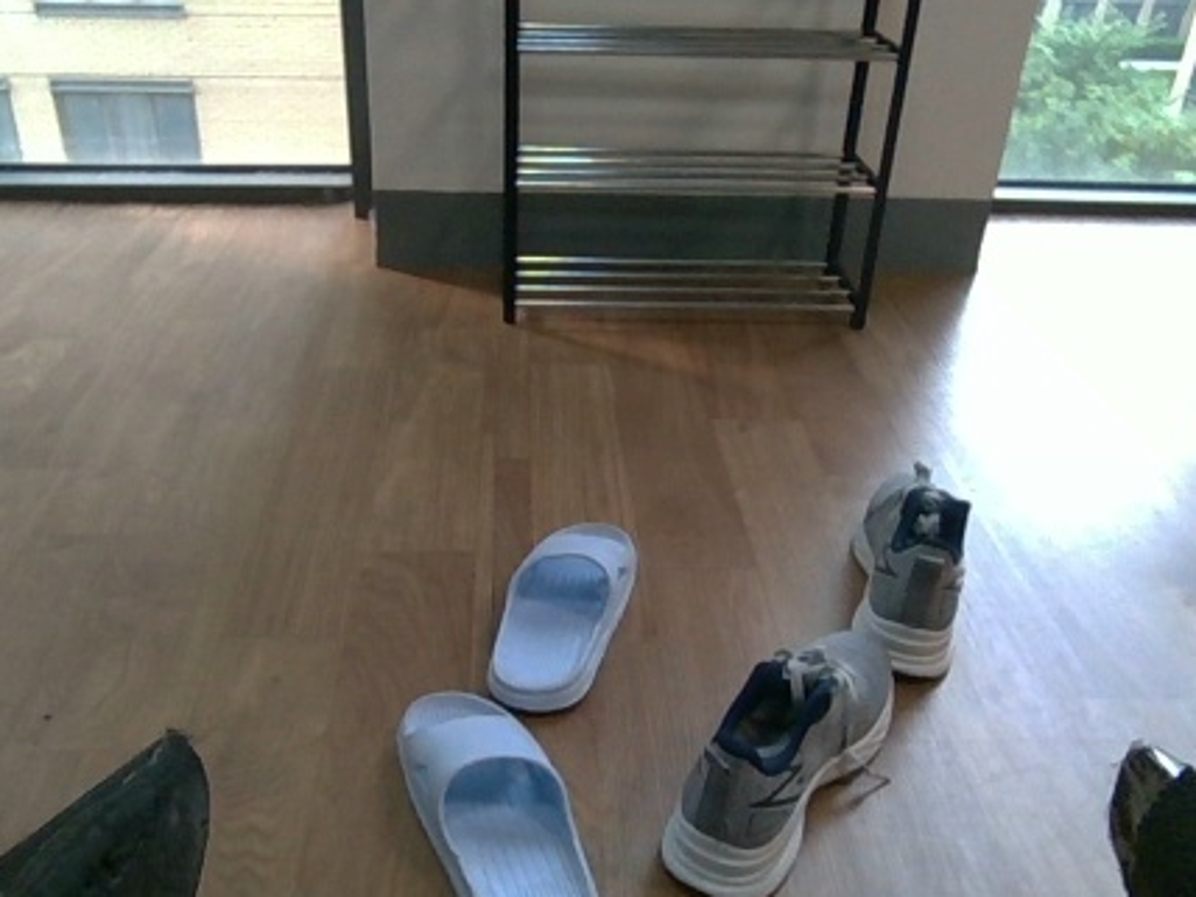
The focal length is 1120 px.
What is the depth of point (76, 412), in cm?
129.1
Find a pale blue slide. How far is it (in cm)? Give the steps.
Position in the image: (490, 800)
Edge pixels: (442, 862), (569, 805)
Apparent size = √((569 − 442)² + (862 − 805)²) = 139 px
Physical size ≈ 9.3 cm
Depth = focal length × physical size / apparent size = 1120 × 9.3 / 139 = 74.9 cm
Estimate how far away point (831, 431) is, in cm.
125.6
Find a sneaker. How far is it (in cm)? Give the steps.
Position in the image: (906, 549)
Edge pixels: (862, 565), (962, 573)
Apparent size = √((962 − 862)² + (573 − 565)²) = 100 px
Physical size ≈ 8.3 cm
Depth = focal length × physical size / apparent size = 1120 × 8.3 / 100 = 93.0 cm
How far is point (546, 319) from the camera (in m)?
1.53
